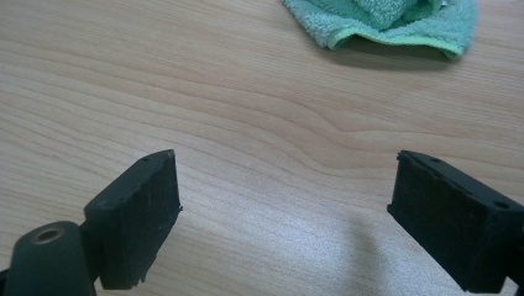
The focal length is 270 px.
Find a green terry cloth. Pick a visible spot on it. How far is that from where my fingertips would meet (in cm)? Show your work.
Where the fingertips would meet: pixel (282, 163), depth ~ 11.2 cm
Green terry cloth: pixel (431, 22), depth ~ 16.3 cm
Forward = object depth - fingertip depth = 16.3 - 11.2 = 5.1 cm
Right of the fingertips ~ 9.5 cm
Down from the fingertips ~ -8.3 cm
Distance = sqrt(forward**2 + right**2 + down**2) = sqrt(5.1**2 + 9.5**2 + (-8.3)**2) = 13.6 cm
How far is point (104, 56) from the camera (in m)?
0.192
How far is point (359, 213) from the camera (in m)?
0.121
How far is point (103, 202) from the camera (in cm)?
6.3
